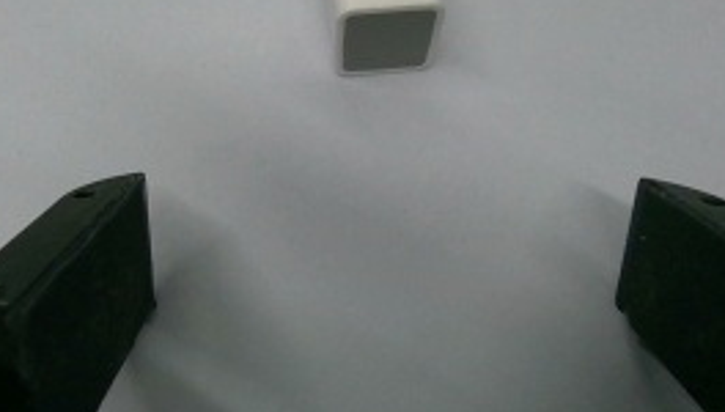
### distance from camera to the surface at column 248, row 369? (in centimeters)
Estimated at 9.7 cm.

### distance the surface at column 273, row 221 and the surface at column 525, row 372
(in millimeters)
Just about 49 mm.

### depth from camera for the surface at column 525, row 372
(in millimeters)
About 99 mm.

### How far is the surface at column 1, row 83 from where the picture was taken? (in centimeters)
Approximately 11.6 cm.

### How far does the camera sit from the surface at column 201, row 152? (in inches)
I'd say 4.4 in.

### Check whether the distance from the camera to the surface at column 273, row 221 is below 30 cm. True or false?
True.

